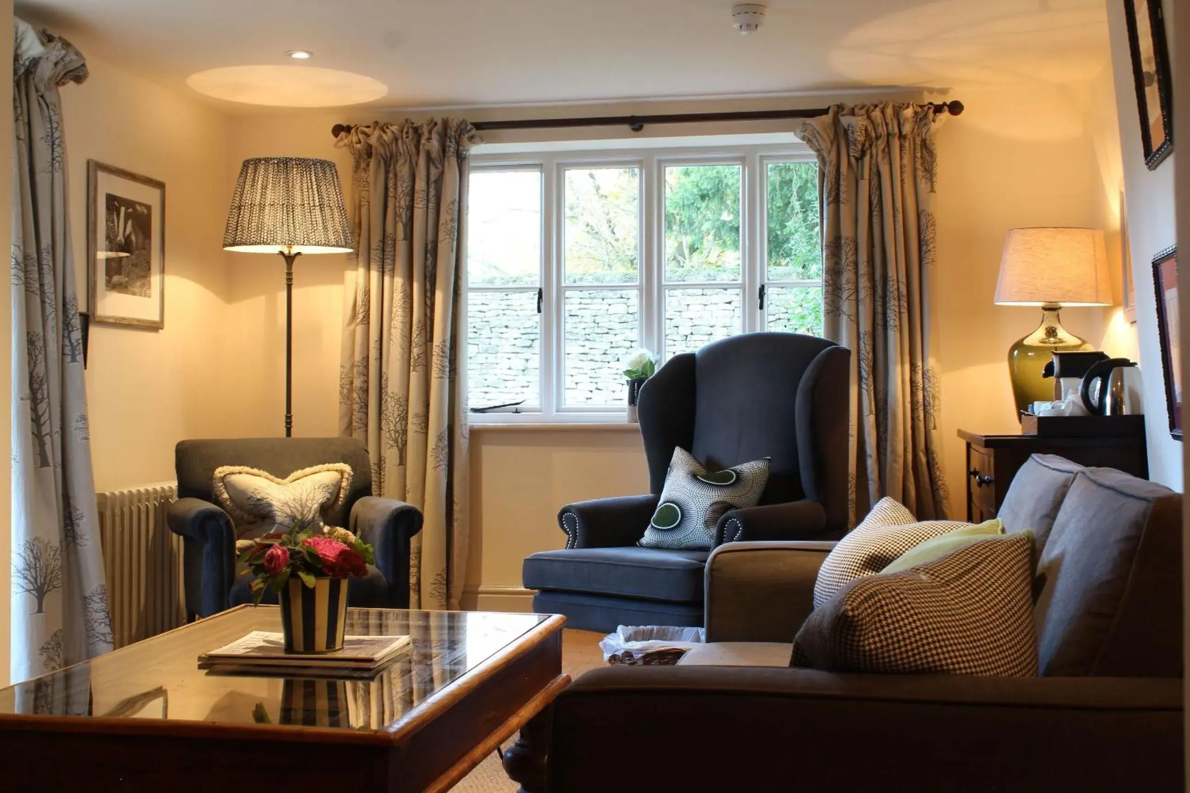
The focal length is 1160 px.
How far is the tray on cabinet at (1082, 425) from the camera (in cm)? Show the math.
Edge pixels: (1021, 425), (1144, 426)
Actual size ≈ 38.2 cm
Apparent size = √((1144 - 1021)² + (426 - 425)²) = 123 px
Depth = focal length × actual size / apparent size = 1160 × 38.2 / 123 = 360.3 cm
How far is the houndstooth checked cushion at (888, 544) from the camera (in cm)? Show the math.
Edge pixels: (812, 606), (966, 522)
Actual size ≈ 34.5 cm
Apparent size = √((966 - 812)² + (606 - 522)²) = 175 px
Depth = focal length × actual size / apparent size = 1160 × 34.5 / 175 = 228.7 cm
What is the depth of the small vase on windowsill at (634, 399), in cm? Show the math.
Edge pixels: (639, 378), (629, 422)
Actual size ≈ 20.2 cm
Apparent size = √((639 - 629)² + (422 - 378)²) = 45 px
Depth = focal length × actual size / apparent size = 1160 × 20.2 / 45 = 520.7 cm
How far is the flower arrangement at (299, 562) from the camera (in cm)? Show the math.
Edge pixels: (246, 571), (371, 547)
Actual size ≈ 25.2 cm
Apparent size = √((371 - 246)² + (571 - 547)²) = 127 px
Depth = focal length × actual size / apparent size = 1160 × 25.2 / 127 = 230.2 cm
